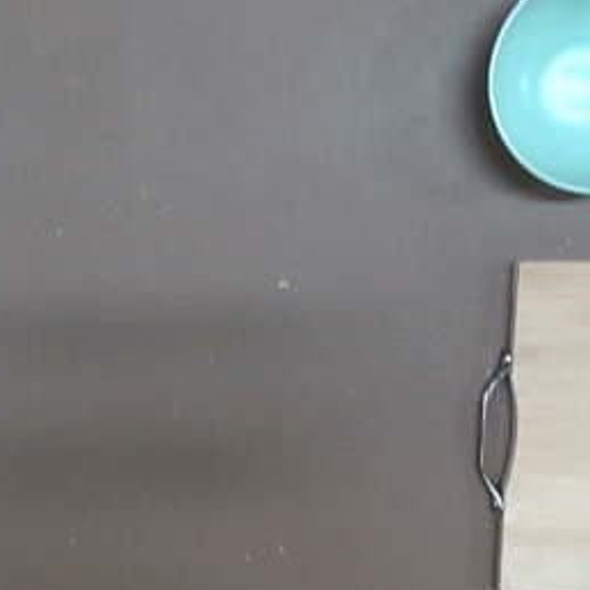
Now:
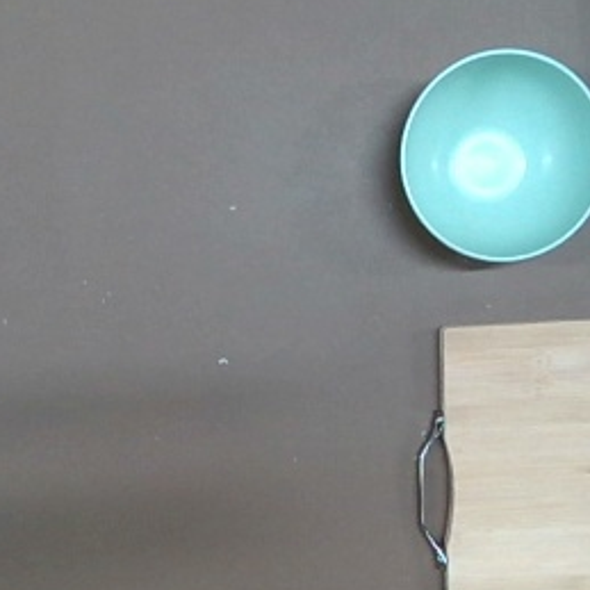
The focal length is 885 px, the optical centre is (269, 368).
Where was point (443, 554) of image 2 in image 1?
[499, 499]
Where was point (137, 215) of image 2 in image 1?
[203, 125]
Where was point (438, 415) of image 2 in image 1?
[506, 354]
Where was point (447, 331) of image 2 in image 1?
[523, 266]
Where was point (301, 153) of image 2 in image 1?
[380, 66]
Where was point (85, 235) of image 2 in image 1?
[147, 144]
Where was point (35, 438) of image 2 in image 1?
[86, 353]
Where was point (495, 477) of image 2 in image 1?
[562, 422]
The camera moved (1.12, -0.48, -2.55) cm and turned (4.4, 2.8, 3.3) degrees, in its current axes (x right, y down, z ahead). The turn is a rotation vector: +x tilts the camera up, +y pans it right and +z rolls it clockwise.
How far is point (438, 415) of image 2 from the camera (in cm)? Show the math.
Match in image 1: (506, 354)
Lens distortion: small
Without the rotation = (506, 354) rotated by (-4.4, -2.8, -3.3) degrees = (461, 410)
Shift in x = 461 - 438 = 23 px
Pixels from centre = 461 - 269 = 192 px
Depth = (focal length · move right - pixels from centre · move ahead) / shift = (885 · 1.12 - 192 · (-2.55)) / 23 = (991.2 - (-489.6)) / 23 = 1480.8 / 23 = 64.4 cm
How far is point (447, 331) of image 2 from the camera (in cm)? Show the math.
Match in image 1: (523, 266)
Lens distortion: small
Without the rotation = (523, 266) rotated by (-4.4, -2.8, -3.3) degrees = (471, 322)
Shift in x = 471 - 447 = 24 px
Pixels from centre = 471 - 269 = 202 px
Depth = (focal length · move right - pixels from centre · move ahead) / shift = (885 · 1.12 - 202 · (-2.55)) / 24 = (991.2 - (-515.1)) / 24 = 1506.3 / 24 = 62.8 cm
